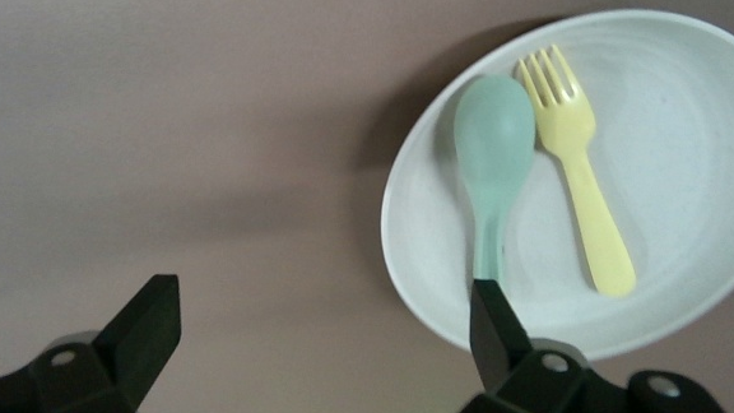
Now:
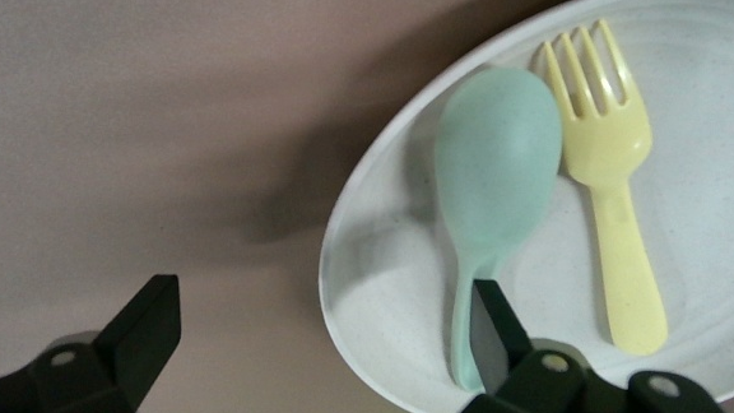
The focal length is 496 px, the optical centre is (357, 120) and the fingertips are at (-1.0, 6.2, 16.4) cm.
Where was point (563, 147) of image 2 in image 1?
[537, 128]
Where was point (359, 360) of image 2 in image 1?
[409, 293]
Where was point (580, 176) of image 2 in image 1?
[551, 149]
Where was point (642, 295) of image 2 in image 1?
[611, 244]
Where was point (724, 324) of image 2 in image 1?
[677, 269]
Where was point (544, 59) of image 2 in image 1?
[520, 70]
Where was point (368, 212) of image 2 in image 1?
[410, 179]
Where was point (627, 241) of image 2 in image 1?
[593, 200]
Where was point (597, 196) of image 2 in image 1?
[565, 164]
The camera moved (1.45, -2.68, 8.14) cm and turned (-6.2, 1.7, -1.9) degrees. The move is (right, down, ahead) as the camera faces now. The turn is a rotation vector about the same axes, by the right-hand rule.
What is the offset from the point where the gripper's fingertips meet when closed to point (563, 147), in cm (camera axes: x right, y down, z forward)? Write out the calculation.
In image 1: (537, 128)
Lens distortion: small
Without the rotation = (537, 128) rotated by (6.2, -1.7, 1.9) degrees = (522, 80)
Shift in y = 80 - 147 = -67 px
Pixels from centre = 80 - 120 = -40 px
Depth = (focal length * move down - pixels from centre * move ahead) / shift = (496 * (-2.68) - (-40) * 8.14) / (-67) = (-1329.28 - (-325.6)) / (-67) = -1003.68 / (-67) = 15.0 cm
Right of the camera = (x - centre x) * depth / focal length = (563 - 357) * 15.0 / 496 = 6.2 cm
Down from the camera = (y - centre y) * depth / focal length = (147 - 120) * 15.0 / 496 = 0.8 cm
Offset = (right, down, depth) - fingertips = (6.2, 0.8, 15.0) - (-1.0, 6.2, 16.4) = (7.2, -5.4, -1.4) cm
Is that point where the fingertips would close? no
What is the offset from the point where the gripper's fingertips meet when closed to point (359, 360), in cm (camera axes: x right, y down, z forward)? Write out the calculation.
In image 1: (409, 293)
Lens distortion: small
Without the rotation = (409, 293) rotated by (6.2, -1.7, 1.9) degrees = (388, 236)
Shift in y = 236 - 360 = -124 px
Pixels from centre = 236 - 120 = 116 px
Depth = (focal length * move down - pixels from centre * move ahead) / shift = (496 * (-2.68) - 116 * 8.14) / (-124) = (-1329.28 - 944.24) / (-124) = -2273.52 / (-124) = 18.3 cm
Right of the camera = (x - centre x) * depth / focal length = (359 - 357) * 18.3 / 496 = 0.1 cm
Down from the camera = (y - centre y) * depth / focal length = (360 - 120) * 18.3 / 496 = 8.9 cm
Offset = (right, down, depth) - fingertips = (0.1, 8.9, 18.3) - (-1.0, 6.2, 16.4) = (1.1, 2.7, 1.9) cm
Is that point where the fingertips would close? no
